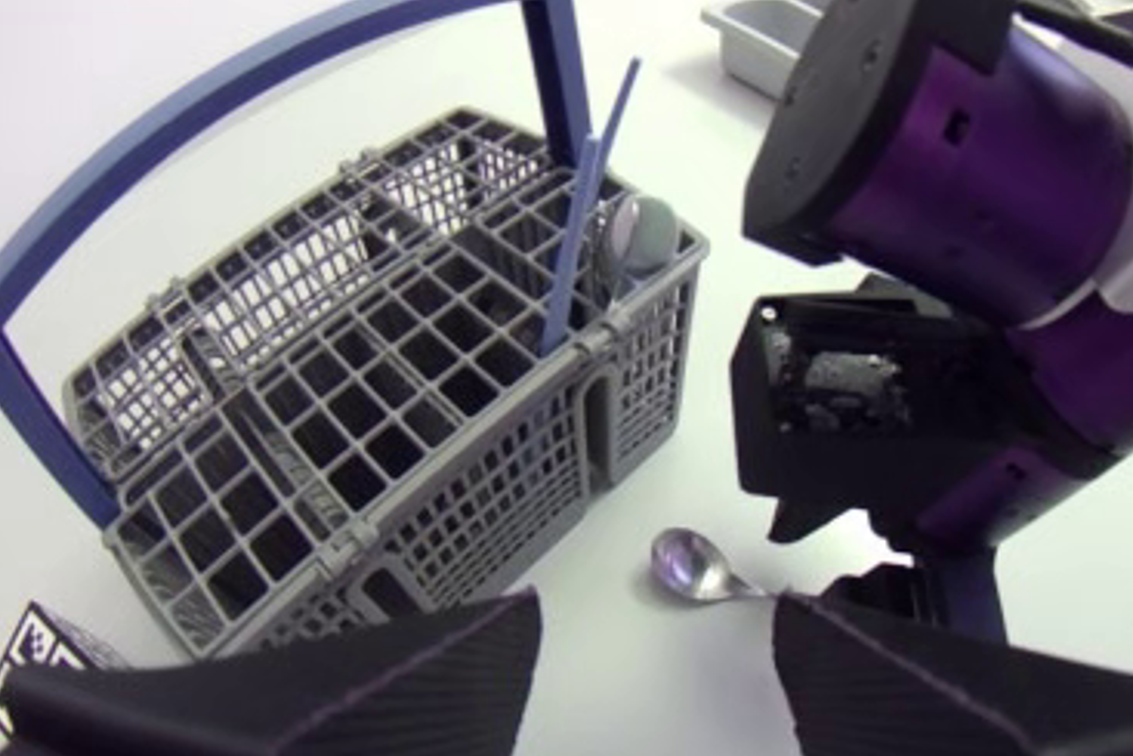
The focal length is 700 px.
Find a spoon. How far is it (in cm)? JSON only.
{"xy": [696, 575], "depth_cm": 29.2}
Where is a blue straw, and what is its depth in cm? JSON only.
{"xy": [566, 282], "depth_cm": 19.9}
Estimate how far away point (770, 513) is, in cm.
31.9
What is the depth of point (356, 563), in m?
0.19
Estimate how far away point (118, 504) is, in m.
0.17
